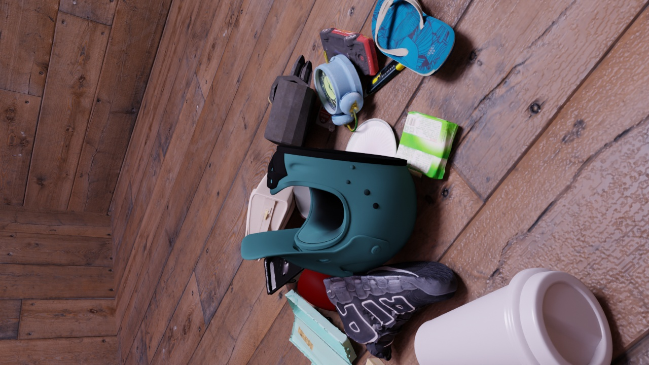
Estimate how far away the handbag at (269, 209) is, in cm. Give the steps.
Opposite edges: (265, 174), (265, 231)
Physical size across the line of sight ≈ 13.1 cm
Apparent size = 231 - 174 = 57 px
Focal length ≈ 470 px
Depth = focal length * physical size / apparent size = 470 * 13.1 / 57 = 108.0 cm
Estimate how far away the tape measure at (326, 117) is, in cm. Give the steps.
Opposite edges: (316, 117), (335, 127)
Physical size across the line of sight ≈ 4.7 cm
Apparent size = sqrt((335 - 316)^2 + (127 - 117)^2) = 21 px
Depth = focal length * physical size / apparent size = 470 * 4.7 / 21 = 105.2 cm
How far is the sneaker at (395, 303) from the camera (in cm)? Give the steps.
Opposite edges: (323, 283), (458, 283)
Physical size across the line of sight ≈ 21.5 cm
Apparent size = 458 - 323 = 135 px
Depth = focal length * physical size / apparent size = 470 * 21.5 / 135 = 74.9 cm
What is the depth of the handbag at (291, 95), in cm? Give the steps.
Opposite edges: (301, 55), (290, 146)
Physical size across the line of sight ≈ 20.1 cm
Apparent size = sqrt((301 - 290)^2 + (146 - 55)^2) = 92 px
Depth = focal length * physical size / apparent size = 470 * 20.1 / 92 = 102.7 cm
